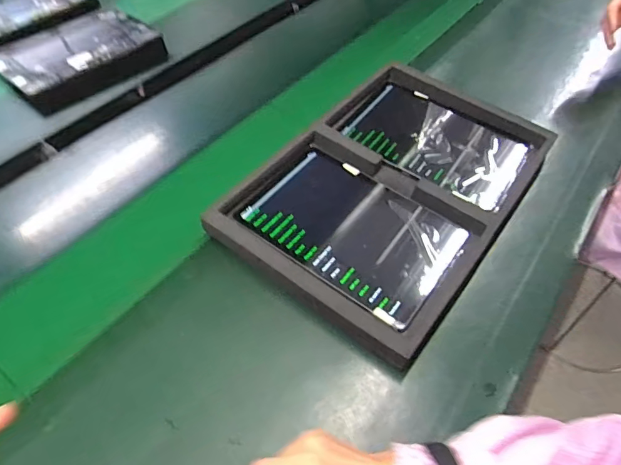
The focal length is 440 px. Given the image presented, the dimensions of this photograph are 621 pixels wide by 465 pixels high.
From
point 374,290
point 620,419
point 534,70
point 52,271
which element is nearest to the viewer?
point 620,419

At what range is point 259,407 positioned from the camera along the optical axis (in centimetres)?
44.4

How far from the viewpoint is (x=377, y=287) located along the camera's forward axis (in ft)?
1.652

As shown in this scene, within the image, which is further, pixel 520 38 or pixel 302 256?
pixel 520 38

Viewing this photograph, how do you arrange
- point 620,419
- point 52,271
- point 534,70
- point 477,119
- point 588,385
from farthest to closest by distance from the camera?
point 588,385 > point 534,70 > point 477,119 > point 52,271 > point 620,419

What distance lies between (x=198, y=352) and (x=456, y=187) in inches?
14.98

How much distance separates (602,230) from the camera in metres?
0.845

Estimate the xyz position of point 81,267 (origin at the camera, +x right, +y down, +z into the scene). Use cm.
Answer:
(-28.6, 4.4, 58.4)

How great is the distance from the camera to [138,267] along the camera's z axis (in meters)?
0.609

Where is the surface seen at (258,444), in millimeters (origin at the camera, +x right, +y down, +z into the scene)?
(-48, 200, 424)

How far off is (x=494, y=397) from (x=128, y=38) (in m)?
0.834

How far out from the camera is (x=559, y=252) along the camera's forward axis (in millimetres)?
545

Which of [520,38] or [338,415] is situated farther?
[520,38]

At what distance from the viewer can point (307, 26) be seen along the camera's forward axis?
0.917 m

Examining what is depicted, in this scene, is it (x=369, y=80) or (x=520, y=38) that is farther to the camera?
(x=520, y=38)

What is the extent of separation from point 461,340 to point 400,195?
0.206 m

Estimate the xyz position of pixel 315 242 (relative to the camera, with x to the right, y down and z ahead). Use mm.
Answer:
(7, 12, 543)

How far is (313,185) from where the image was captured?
0.591 metres

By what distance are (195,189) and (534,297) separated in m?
0.469

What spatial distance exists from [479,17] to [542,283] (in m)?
0.567

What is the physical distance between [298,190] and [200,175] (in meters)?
0.156

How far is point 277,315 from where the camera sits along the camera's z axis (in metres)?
0.498

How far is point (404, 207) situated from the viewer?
569mm
